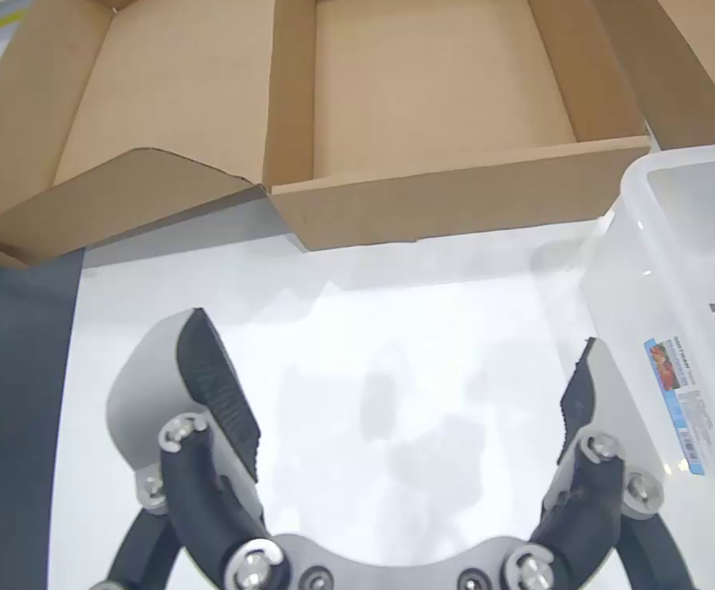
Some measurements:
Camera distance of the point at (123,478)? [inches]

9

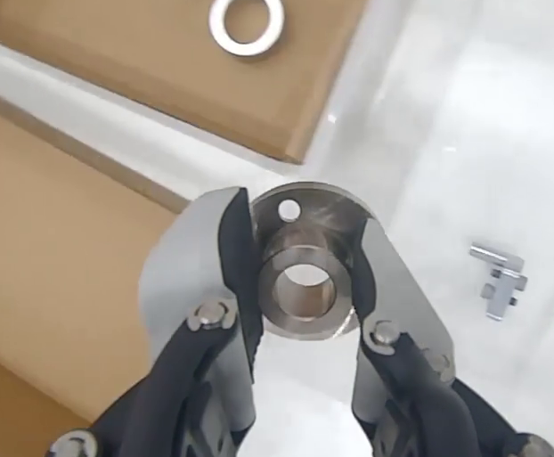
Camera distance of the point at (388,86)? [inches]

11

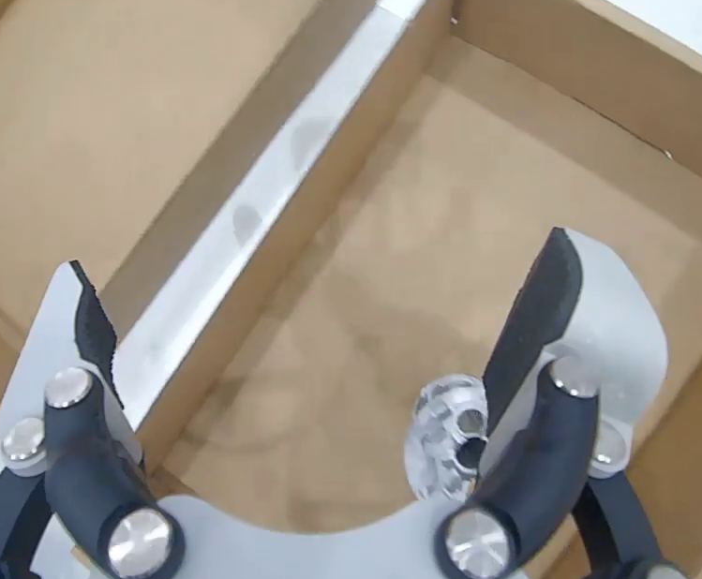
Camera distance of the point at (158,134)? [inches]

10

